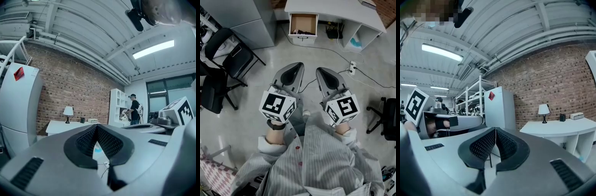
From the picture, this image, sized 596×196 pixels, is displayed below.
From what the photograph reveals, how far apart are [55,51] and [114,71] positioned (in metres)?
2.09

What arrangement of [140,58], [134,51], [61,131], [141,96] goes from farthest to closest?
1. [141,96]
2. [140,58]
3. [134,51]
4. [61,131]

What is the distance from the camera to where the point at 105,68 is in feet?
6.26

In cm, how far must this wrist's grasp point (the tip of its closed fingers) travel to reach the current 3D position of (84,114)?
153.5

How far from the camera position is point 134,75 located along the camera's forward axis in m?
2.70

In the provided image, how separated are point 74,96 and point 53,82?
0.61m

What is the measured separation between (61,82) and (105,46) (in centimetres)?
164.3

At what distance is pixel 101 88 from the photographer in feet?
6.69

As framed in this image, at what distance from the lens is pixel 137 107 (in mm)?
1481

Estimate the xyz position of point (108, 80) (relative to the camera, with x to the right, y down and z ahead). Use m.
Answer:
(0.438, -0.734, 2.318)

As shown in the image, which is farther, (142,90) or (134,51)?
(142,90)

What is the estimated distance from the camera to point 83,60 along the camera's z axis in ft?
5.30

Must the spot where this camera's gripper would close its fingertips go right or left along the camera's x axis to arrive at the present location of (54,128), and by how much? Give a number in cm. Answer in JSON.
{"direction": "left", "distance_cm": 66.0}

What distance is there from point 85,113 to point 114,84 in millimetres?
1802

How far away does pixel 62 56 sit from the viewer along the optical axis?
1215 millimetres

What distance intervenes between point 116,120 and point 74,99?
1579 mm

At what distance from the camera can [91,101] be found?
171.4cm

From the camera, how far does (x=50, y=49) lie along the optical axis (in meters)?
0.98

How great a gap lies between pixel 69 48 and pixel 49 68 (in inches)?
27.73

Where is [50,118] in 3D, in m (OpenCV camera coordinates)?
(-1.024, 0.444, 0.996)

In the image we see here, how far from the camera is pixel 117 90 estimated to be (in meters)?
2.08

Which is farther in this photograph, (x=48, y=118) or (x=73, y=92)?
(x=73, y=92)

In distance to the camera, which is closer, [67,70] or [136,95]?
[67,70]

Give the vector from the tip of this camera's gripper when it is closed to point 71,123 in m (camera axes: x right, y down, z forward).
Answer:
(-0.564, 0.514, 1.017)

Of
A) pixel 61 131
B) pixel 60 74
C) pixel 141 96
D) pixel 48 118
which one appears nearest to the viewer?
pixel 61 131

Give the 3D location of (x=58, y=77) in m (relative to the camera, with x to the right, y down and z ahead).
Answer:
(-0.928, -0.478, 1.164)

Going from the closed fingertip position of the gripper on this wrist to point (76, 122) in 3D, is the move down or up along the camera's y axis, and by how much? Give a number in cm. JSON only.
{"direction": "down", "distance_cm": 55.2}
